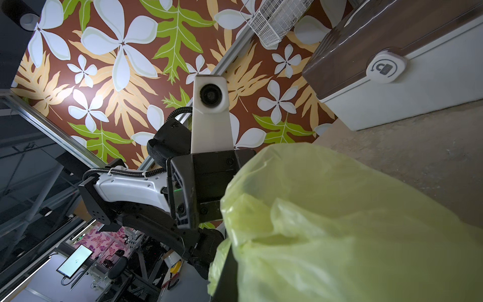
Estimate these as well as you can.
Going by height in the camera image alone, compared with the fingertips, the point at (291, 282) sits lower.
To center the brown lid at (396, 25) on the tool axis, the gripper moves 24 cm to the right and 13 cm up.
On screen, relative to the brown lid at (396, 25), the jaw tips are lower.
